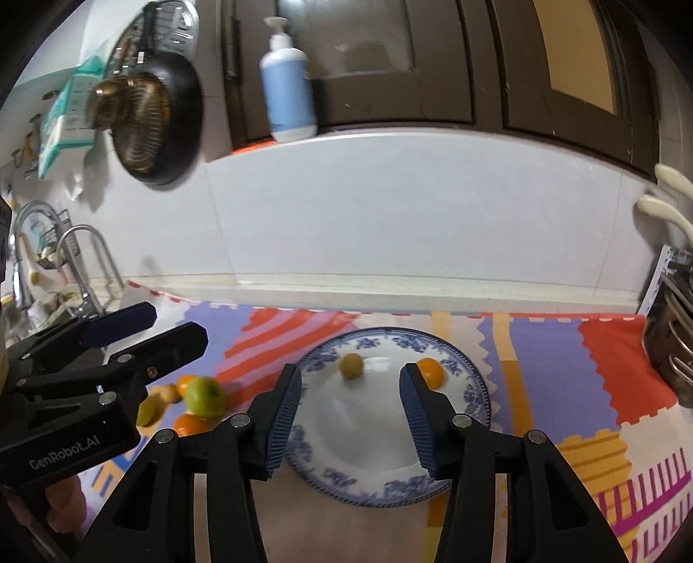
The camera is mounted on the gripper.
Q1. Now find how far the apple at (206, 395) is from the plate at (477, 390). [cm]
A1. The distance from the plate at (477, 390) to the apple at (206, 395) is 28.1 centimeters.

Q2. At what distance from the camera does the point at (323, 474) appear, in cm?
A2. From the viewpoint of this photo, the point at (323, 474) is 19.2 centimeters away.

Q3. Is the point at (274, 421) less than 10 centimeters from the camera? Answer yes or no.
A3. yes

